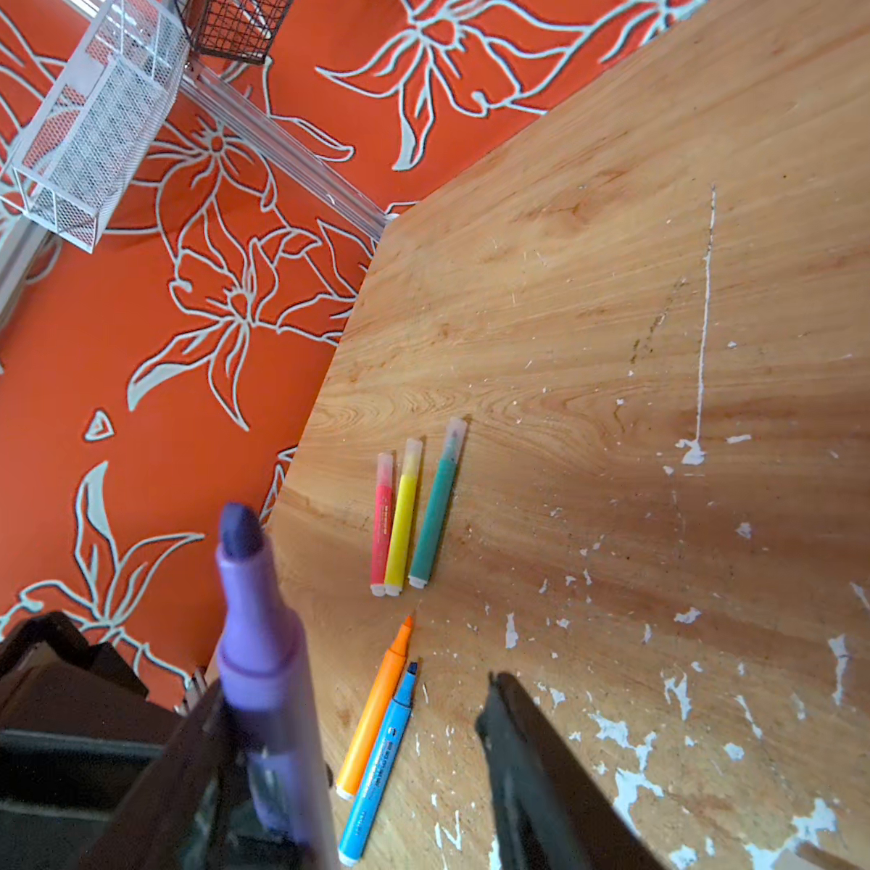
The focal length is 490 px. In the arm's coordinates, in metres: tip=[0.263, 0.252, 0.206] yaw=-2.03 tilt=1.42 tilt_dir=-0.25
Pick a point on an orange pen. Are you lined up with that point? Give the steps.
Orange pen: pixel (374, 716)
Spot straight below the gripper: (803, 830)
Gap right in the image ~ -0.224 m
Gap up in the image ~ 0.094 m
Image right, in the arm's axes = (cos(yaw), sin(yaw)) = (cos(-2.03), sin(-2.03)) = (-0.443, -0.896)
Image up, in the arm's axes = (-sin(yaw), cos(yaw)) = (0.896, -0.443)
Move = gap right * image right + gap up * image up = -0.224 * (-0.443, -0.896) + 0.094 * (0.896, -0.443) = (0.183, 0.159) m
Target = tip + move = (0.263, 0.252) + (0.183, 0.159) = (0.446, 0.411) m
Distance to move = sqrt(0.183**2 + 0.159**2) = 0.242 m
Lined up (within 0.02 m)? 0.242 >= 0.02, so no
